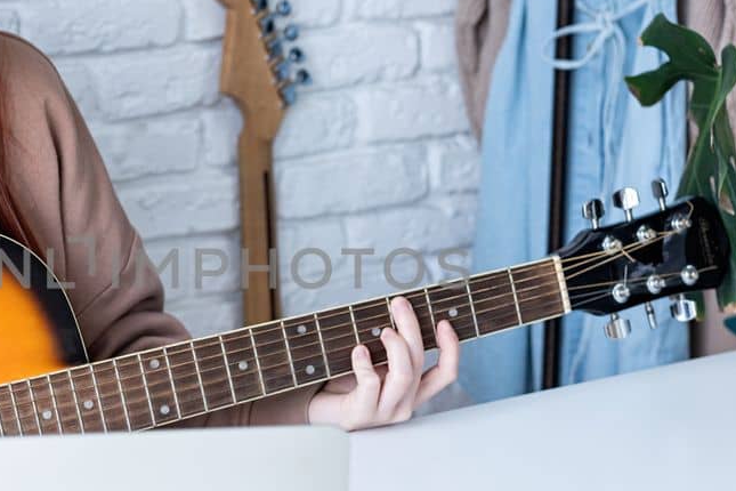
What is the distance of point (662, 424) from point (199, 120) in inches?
37.5

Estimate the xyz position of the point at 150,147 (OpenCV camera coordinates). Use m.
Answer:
(-0.28, -0.13, 2.18)

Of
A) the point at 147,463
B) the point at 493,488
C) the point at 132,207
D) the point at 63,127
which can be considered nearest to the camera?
the point at 147,463

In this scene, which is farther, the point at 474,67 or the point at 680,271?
the point at 474,67

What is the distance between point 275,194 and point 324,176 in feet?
0.30

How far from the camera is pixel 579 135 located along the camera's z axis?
7.52ft

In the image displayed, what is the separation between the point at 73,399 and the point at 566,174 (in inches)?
40.3

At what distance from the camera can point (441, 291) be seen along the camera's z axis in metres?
1.52

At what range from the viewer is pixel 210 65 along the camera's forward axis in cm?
219

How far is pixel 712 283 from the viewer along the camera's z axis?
5.02ft

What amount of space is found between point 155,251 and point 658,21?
0.97m

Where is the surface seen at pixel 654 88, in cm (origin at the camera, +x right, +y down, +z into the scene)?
(24, -13, 146)

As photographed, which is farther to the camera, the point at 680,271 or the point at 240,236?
the point at 240,236

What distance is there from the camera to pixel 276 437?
2.67ft

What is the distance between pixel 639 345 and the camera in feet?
7.40

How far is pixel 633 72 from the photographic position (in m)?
2.22

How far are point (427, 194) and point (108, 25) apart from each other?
56 cm

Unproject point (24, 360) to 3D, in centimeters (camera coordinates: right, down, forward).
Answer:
(-31, 10, 151)

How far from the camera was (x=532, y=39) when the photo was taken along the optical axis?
226 cm

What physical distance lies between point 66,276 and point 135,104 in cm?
47

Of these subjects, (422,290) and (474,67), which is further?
(474,67)

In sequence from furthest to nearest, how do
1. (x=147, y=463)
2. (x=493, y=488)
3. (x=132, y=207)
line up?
(x=132, y=207) > (x=493, y=488) > (x=147, y=463)

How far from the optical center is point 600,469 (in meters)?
1.33
